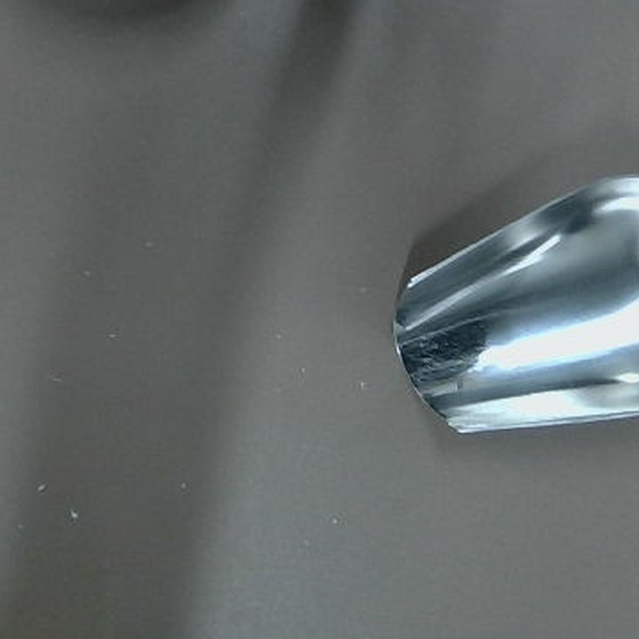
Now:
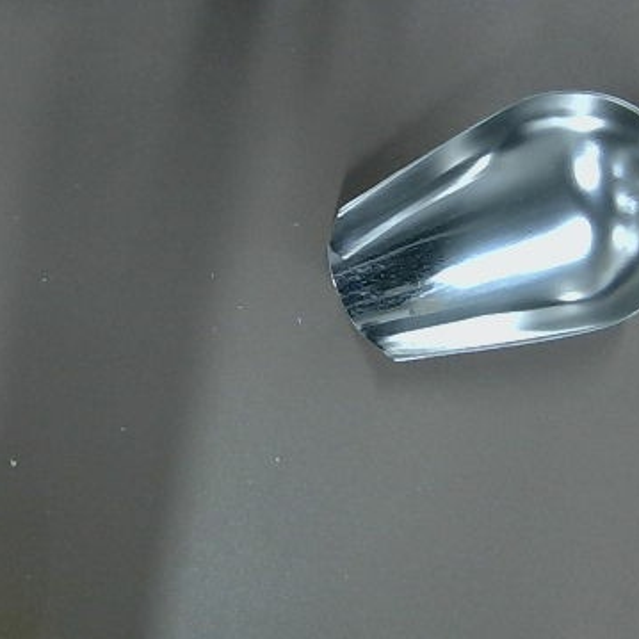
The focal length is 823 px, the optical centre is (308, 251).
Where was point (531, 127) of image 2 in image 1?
[602, 207]
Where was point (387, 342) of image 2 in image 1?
[449, 412]
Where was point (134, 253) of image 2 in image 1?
[201, 312]
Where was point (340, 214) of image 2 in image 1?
[409, 285]
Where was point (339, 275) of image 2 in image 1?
[403, 343]
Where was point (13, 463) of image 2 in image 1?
[73, 515]
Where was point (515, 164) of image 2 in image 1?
[584, 243]
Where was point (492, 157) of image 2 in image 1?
[561, 236]
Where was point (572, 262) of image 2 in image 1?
[638, 342]
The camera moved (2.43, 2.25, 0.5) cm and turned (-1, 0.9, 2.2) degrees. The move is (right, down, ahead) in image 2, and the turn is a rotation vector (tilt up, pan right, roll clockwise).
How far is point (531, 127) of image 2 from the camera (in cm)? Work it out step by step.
Same point in image 1: (602, 207)
Lens distortion: small
Corrected for the turn = (602, 207) rotated by (1, -0.9, -2.2) degrees = (586, 182)
Shift in x = 586 − 531 = 55 px
Pixels from centre = 586 − 308 = 278 px
Depth = (focal length × move right − pixels from centre × move ahead) / shift = (823 × 2.43 − 278 × 0.5) / 55 = (1999.89 − 139) / 55 = 1860.89 / 55 = 33.8 cm
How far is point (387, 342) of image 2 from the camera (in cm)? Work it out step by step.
Same point in image 1: (449, 412)
Lens distortion: small
Corrected for the turn = (449, 412) rotated by (1, -0.9, -2.2) degrees = (441, 391)
Shift in x = 441 − 387 = 54 px
Pixels from centre = 441 − 308 = 133 px
Depth = (focal length × move right − pixels from centre × move ahead) / shift = (823 × 2.43 − 133 × 0.5) / 54 = (1999.89 − 66.5) / 54 = 1933.39 / 54 = 35.8 cm
